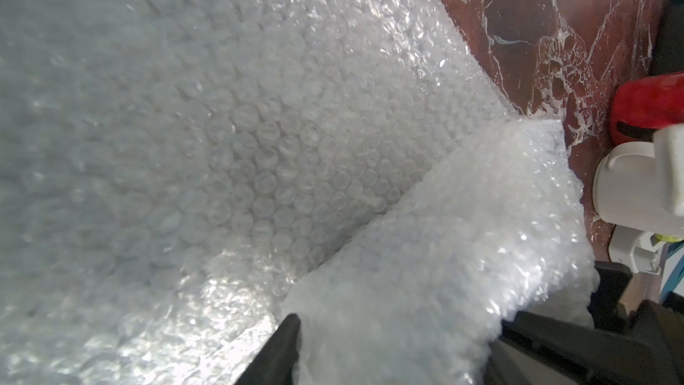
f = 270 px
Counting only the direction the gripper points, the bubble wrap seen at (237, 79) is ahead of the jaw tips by 54 mm.
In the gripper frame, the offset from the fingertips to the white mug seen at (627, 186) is 272 mm right, 63 mm down and 194 mm forward.
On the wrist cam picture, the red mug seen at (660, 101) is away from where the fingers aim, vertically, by 15 mm up.
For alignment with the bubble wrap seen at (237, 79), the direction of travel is left.
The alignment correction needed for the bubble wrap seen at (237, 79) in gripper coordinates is 58 mm left and 67 mm up.
